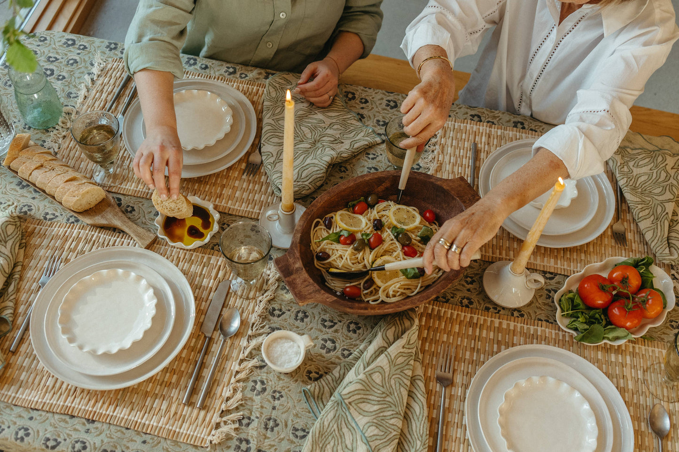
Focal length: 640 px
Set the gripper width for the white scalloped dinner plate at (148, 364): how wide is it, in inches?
10.1 in

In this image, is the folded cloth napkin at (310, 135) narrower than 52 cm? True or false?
true

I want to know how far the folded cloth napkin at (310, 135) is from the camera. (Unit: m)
1.176 m

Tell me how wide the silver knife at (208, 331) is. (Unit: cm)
2.2 cm

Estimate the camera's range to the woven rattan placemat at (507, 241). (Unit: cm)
110.0 cm

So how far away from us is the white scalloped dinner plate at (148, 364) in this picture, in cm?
94.3 cm

